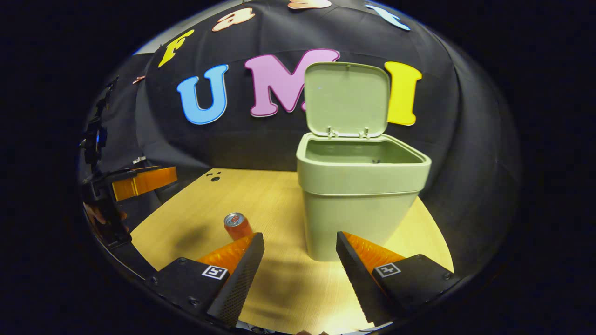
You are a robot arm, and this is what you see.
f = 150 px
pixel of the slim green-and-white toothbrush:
no slim green-and-white toothbrush in view
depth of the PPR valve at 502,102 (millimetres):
not in this picture
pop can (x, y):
237,226
